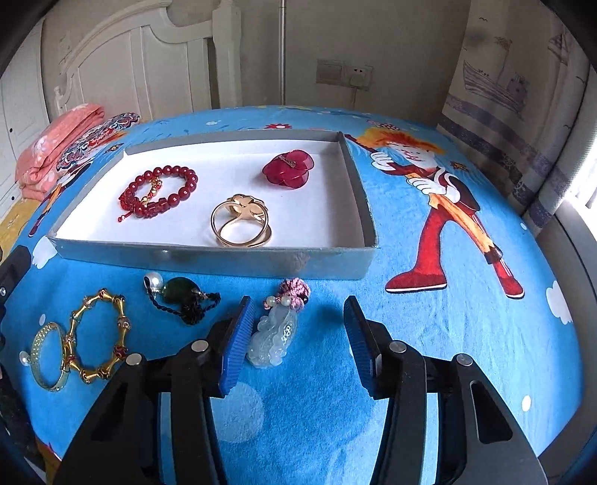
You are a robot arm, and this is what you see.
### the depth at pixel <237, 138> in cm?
about 23.6 cm

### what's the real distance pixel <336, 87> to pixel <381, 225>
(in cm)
about 66.1 cm

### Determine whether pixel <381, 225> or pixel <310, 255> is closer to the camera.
pixel <310, 255>

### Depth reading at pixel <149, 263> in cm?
about 13.5 cm

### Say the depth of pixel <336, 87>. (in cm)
about 61.2 cm

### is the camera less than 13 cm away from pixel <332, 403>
yes

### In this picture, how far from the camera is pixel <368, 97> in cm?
about 61.1 cm

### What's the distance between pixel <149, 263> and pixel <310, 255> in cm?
about 11.1 cm

